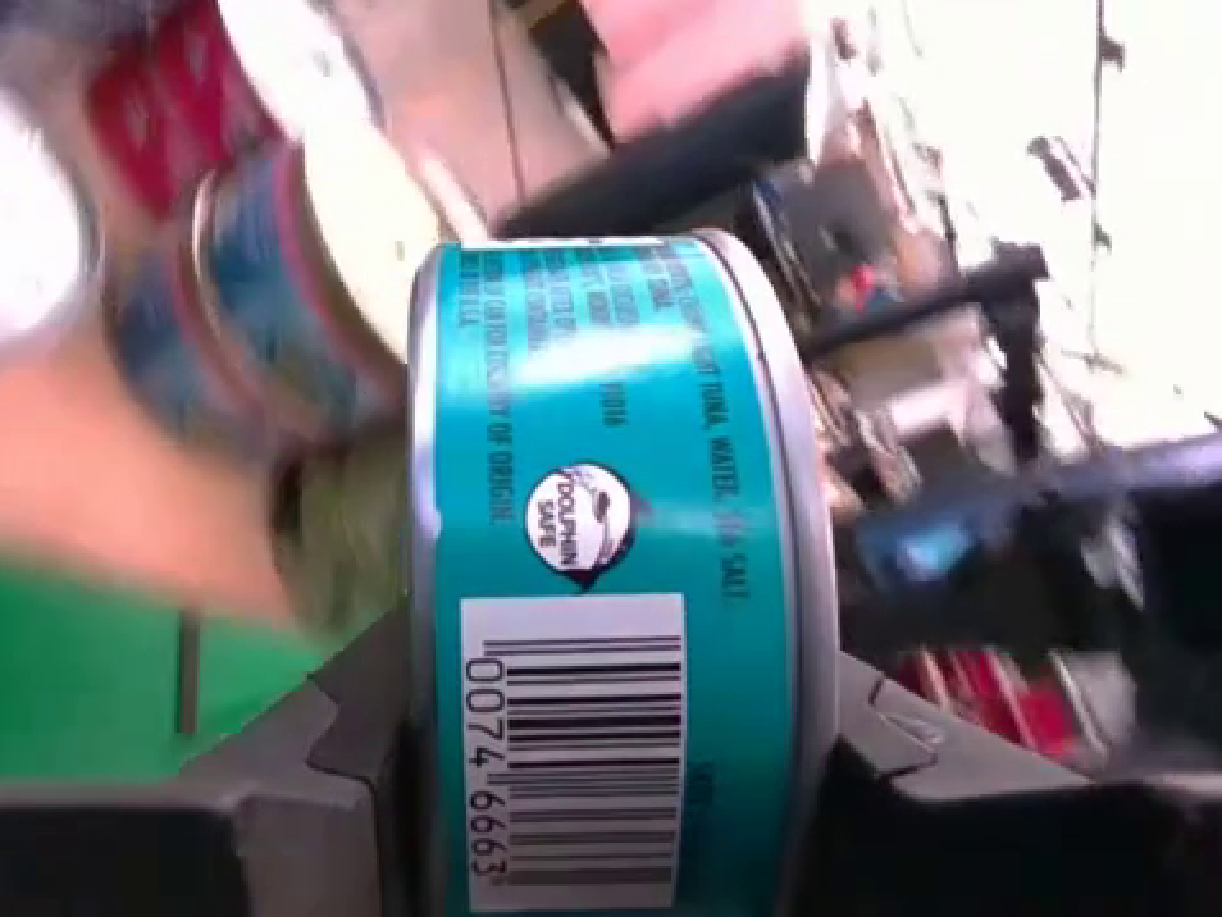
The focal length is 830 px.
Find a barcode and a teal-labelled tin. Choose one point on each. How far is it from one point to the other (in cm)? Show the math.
Barcode: pixel (577, 738), depth: about 6.5 cm
Teal-labelled tin: pixel (616, 508), depth: about 6.7 cm
Gap across the image: about 1.8 cm
Depth gap = 6.7 - 6.5 = 0.2 cm
Distance = sqrt(gap across the image^2 + depth gap^2) = sqrt(1.8^2 + 0.2^2) = 1.8 cm
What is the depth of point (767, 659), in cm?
6.4
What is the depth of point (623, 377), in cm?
7.2
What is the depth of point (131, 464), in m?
0.237
